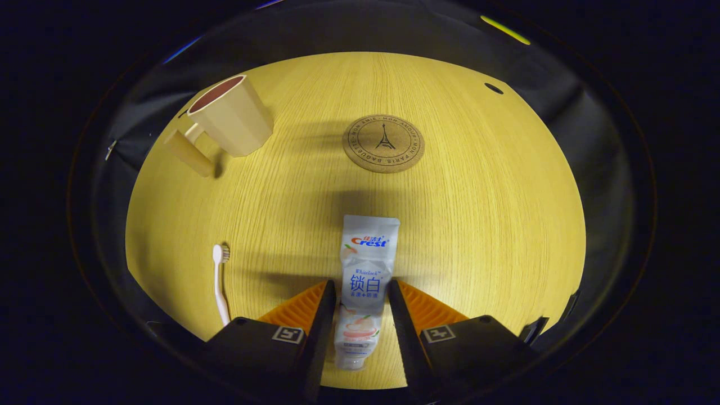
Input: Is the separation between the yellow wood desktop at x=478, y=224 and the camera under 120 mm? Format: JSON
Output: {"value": false}
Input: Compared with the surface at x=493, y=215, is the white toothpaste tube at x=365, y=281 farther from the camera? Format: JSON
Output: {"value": false}
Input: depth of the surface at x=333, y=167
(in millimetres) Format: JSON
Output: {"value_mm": 194}
